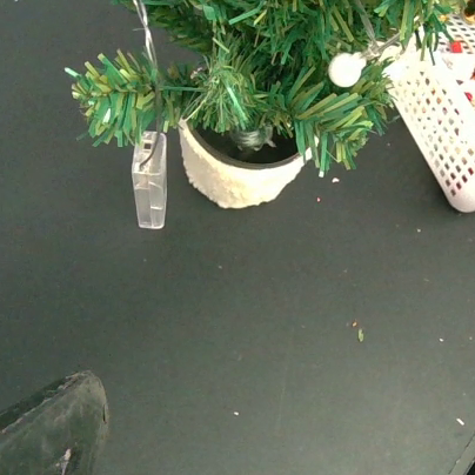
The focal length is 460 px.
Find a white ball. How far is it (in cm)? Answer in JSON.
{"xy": [346, 67], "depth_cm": 21.3}
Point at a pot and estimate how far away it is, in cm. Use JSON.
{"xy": [233, 182], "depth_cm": 32.3}
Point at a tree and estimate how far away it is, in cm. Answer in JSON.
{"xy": [267, 18], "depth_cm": 19.2}
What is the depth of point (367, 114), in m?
0.228
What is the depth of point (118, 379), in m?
0.293
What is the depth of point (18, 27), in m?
0.383
